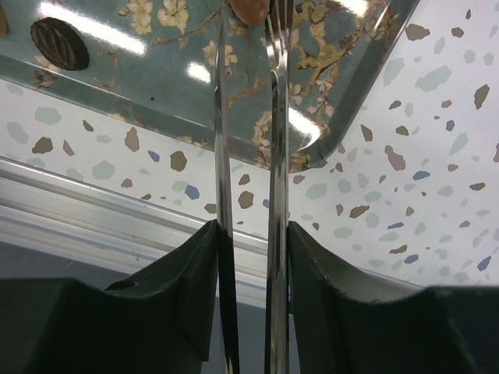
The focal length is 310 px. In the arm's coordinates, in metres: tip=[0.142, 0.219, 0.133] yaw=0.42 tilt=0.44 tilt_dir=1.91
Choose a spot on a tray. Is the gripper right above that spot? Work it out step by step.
Tray: at (148, 77)
Going straight down, the gripper lands at: (248, 155)
Gap right in the picture ≈ -0.073 m
Gap up in the picture ≈ 0.060 m
Picture right, in the arm's axes = (cos(yaw), sin(yaw)) = (cos(0.42), sin(0.42)) = (0.913, 0.408)
Picture up, in the arm's axes = (-sin(yaw), cos(yaw)) = (-0.408, 0.913)
Move = gap right · picture right + gap up · picture up = -0.073 · (0.913, 0.408) + 0.060 · (-0.408, 0.913) = (-0.091, 0.025) m
New position = tip + move = (0.142, 0.219) + (-0.091, 0.025) = (0.051, 0.244) m
Length of the move = √((-0.091)² + 0.025²) = 0.094 m
Lined up (within 0.02 m)? 0.094 ≥ 0.02, so no
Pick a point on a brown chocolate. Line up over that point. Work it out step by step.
Brown chocolate: at (61, 46)
Going straight down, the gripper lands at: (248, 155)
Gap right in the picture ≈ -0.123 m
Gap up in the picture ≈ 0.081 m
Picture right, in the arm's axes = (cos(yaw), sin(yaw)) = (cos(0.42), sin(0.42)) = (0.913, 0.408)
Picture up, in the arm's axes = (-sin(yaw), cos(yaw)) = (-0.408, 0.913)
Move = gap right · picture right + gap up · picture up = -0.123 · (0.913, 0.408) + 0.081 · (-0.408, 0.913) = (-0.145, 0.024) m
New position = tip + move = (0.142, 0.219) + (-0.145, 0.024) = (-0.003, 0.243) m
Length of the move = √((-0.145)² + 0.024²) = 0.147 m
Lined up already (within 0.02 m)? 0.147 ≥ 0.02, so no
